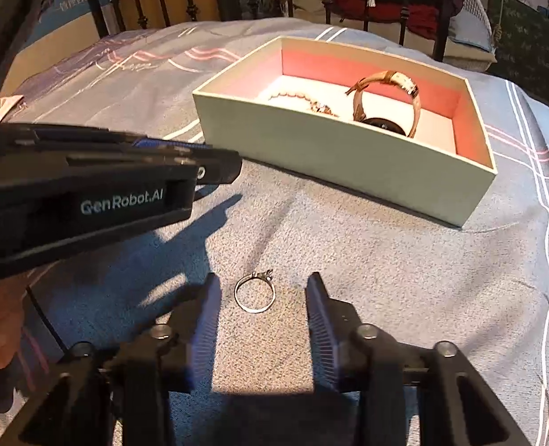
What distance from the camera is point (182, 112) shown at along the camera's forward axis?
8.77 inches

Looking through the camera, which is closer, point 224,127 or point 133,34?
point 224,127

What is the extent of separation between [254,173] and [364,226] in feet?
0.256

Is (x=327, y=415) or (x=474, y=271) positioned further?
(x=474, y=271)

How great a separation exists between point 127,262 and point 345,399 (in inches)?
5.11

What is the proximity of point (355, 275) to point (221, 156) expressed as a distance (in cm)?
8.9

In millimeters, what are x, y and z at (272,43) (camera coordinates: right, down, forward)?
(0, -178, 232)

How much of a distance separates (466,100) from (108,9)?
126.0 centimetres

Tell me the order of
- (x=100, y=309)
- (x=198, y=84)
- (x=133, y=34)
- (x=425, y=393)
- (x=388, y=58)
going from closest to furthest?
(x=425, y=393) < (x=100, y=309) < (x=388, y=58) < (x=198, y=84) < (x=133, y=34)

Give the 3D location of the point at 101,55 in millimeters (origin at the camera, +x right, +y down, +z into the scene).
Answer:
(-399, -383, 452)

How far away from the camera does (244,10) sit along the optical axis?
117.7 centimetres

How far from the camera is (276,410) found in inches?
3.68

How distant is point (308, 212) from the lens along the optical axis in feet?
0.515

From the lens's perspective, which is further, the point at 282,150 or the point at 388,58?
the point at 388,58

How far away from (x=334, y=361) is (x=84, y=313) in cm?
12.6

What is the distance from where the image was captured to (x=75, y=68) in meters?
0.442

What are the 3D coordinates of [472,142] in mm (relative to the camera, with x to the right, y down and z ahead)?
(143, -54, 152)

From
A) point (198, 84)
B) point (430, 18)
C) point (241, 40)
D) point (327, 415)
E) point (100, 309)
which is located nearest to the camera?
point (327, 415)

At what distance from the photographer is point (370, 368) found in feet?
0.201

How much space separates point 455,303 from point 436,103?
0.666 ft

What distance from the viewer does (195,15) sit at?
27.26 inches

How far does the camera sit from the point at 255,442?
8.4 cm

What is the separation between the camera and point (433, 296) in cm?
11.9
